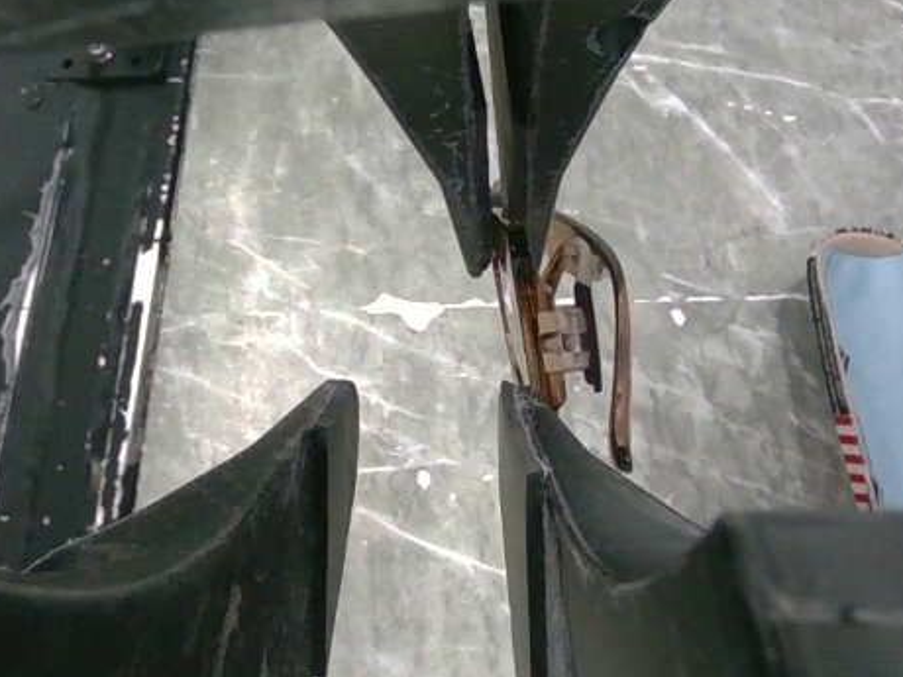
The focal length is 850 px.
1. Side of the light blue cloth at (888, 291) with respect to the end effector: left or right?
right
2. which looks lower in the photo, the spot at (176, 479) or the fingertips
the spot at (176, 479)
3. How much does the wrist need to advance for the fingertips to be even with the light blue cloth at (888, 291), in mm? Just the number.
172
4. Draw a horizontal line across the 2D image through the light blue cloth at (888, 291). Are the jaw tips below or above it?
below
